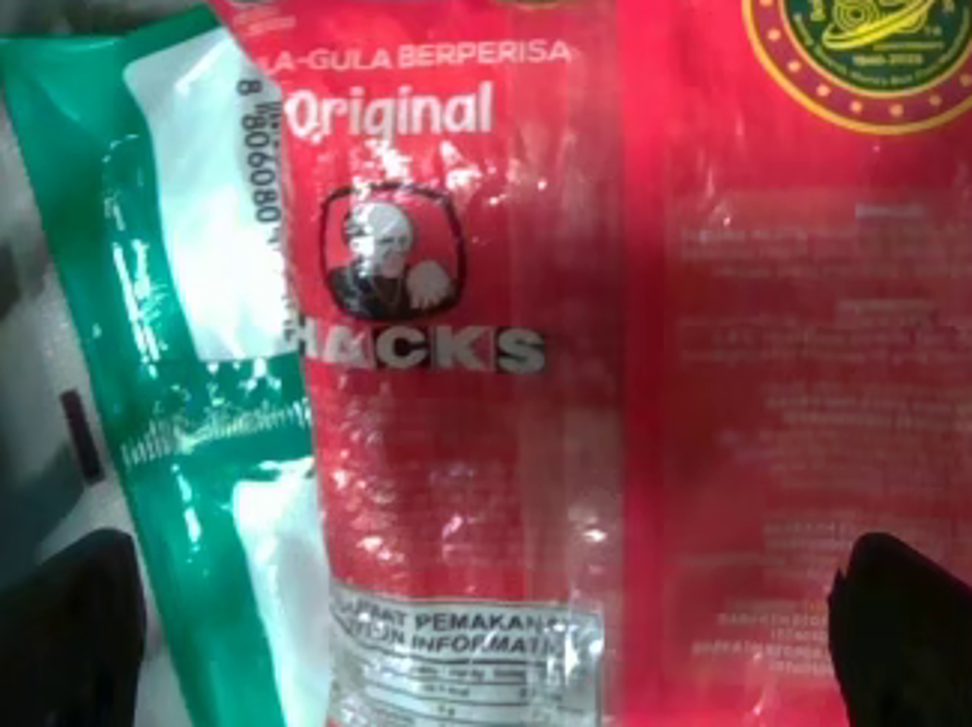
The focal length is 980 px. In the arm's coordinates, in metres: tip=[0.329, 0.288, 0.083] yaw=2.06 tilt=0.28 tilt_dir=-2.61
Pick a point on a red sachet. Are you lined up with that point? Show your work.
Red sachet: at (707, 73)
Going straight down, the gripper lands at: (473, 482)
Gap right in the picture ≈ 0.025 m
Gap up in the picture ≈ 0.050 m
Picture right, in the arm's axes = (cos(yaw), sin(yaw)) = (cos(2.06), sin(2.06)) = (-0.470, 0.883)
Picture up, in the arm's axes = (-sin(yaw), cos(yaw)) = (-0.883, -0.470)
Move = gap right * picture right + gap up * picture up = 0.025 * (-0.470, 0.883) + 0.050 * (-0.883, -0.470) = (-0.056, -0.001) m
Target = tip + move = (0.329, 0.288) + (-0.056, -0.001) = (0.273, 0.287) m
Distance to move = sqrt((-0.056)^2 + (-0.001)^2) = 0.056 m
Lined up (within 0.02 m)? 0.056 >= 0.02, so no
